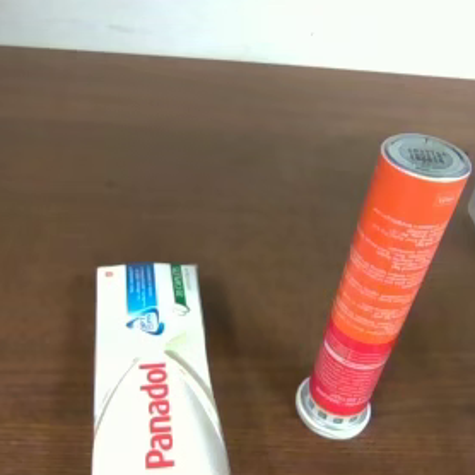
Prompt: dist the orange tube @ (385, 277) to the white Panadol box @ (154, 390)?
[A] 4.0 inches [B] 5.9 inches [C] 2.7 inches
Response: A

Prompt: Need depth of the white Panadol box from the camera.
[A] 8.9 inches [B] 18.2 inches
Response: A

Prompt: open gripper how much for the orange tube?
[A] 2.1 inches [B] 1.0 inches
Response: B

